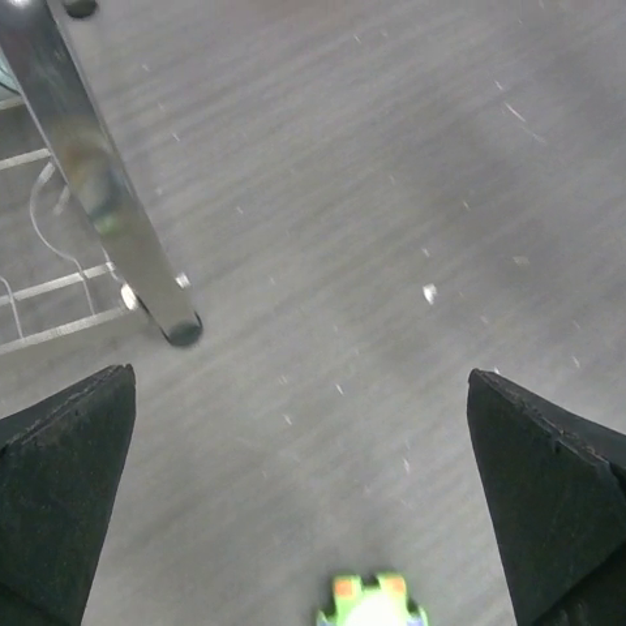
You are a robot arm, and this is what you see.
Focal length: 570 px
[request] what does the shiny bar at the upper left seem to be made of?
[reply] polished metal
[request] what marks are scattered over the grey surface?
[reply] small white specks and scuffs
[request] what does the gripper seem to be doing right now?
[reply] hovering open, not holding anything
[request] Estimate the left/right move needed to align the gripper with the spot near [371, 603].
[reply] Right by 33mm
